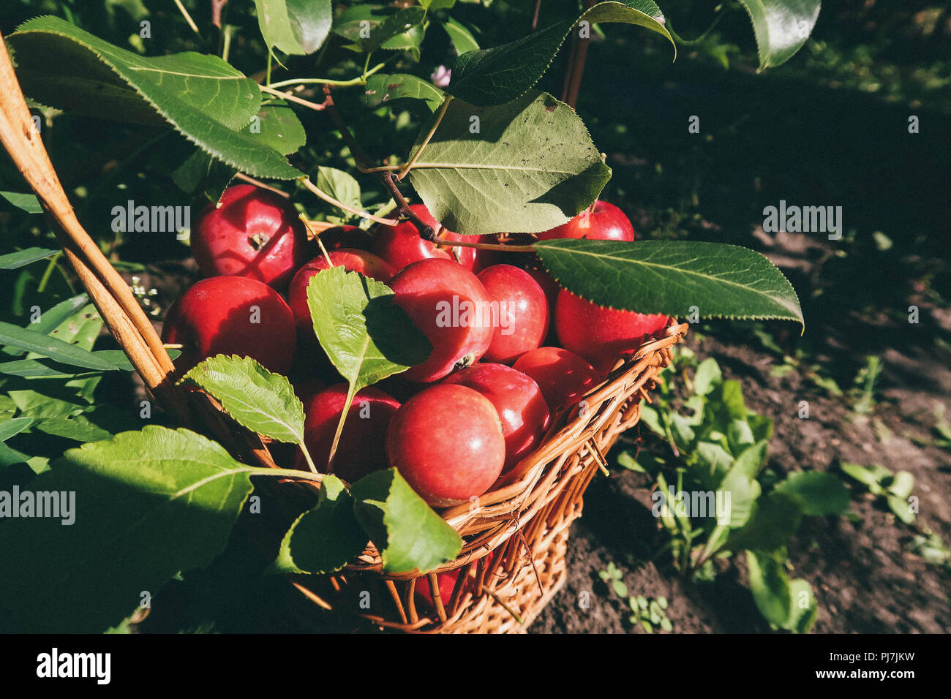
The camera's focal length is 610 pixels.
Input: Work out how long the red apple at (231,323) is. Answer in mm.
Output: 65 millimeters
